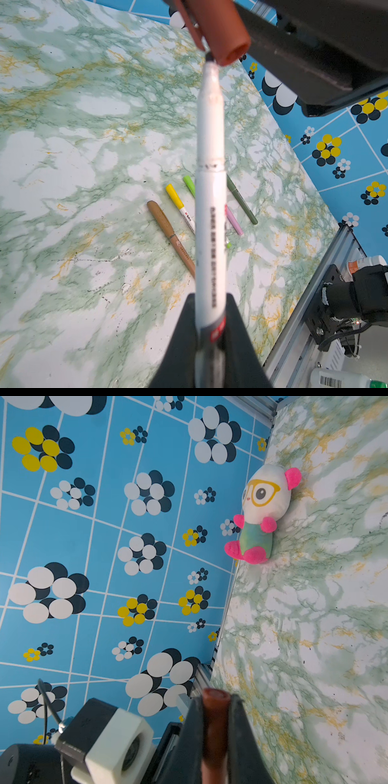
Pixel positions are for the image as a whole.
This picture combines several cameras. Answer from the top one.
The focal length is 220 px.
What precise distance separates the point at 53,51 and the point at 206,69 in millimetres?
406

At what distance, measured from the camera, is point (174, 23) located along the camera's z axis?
0.607 m

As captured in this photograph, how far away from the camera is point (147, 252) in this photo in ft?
1.016

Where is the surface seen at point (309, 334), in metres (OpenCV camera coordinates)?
(0.220, 0.247, 0.413)

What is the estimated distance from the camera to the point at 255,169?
1.726ft

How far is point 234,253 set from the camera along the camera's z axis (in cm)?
39.1

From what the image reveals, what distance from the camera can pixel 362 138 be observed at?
0.595 m

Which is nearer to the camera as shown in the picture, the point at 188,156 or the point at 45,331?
the point at 45,331

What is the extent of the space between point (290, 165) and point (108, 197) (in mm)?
522

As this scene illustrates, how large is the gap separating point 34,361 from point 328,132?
78.5 centimetres

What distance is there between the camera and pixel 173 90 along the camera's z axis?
473 millimetres

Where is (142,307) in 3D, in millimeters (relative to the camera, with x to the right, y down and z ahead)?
(-62, 129, 282)

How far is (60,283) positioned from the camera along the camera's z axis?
249 mm

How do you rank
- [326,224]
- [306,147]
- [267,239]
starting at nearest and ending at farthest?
1. [267,239]
2. [326,224]
3. [306,147]

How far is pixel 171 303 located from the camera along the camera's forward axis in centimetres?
30.2

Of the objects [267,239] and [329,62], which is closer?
[329,62]

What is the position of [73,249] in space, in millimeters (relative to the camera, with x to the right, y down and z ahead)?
(-138, 59, 266)

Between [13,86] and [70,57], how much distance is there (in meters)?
0.106

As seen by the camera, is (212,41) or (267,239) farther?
(267,239)

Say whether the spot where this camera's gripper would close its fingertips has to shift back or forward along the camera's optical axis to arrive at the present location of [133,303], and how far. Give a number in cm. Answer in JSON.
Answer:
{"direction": "forward", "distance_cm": 18.1}

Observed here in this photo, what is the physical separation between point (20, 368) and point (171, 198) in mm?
229

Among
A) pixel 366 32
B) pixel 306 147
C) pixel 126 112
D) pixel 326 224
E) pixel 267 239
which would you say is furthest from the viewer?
pixel 306 147

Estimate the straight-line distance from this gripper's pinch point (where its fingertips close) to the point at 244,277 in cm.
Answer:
31.3

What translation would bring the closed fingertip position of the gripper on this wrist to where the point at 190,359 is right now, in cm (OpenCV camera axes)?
(-0.7, -0.1, -3.2)

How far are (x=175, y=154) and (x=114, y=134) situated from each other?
109mm

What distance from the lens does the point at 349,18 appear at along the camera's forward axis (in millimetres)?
56

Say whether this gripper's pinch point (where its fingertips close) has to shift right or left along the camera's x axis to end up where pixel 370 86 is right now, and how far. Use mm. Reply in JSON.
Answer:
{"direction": "right", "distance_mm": 64}
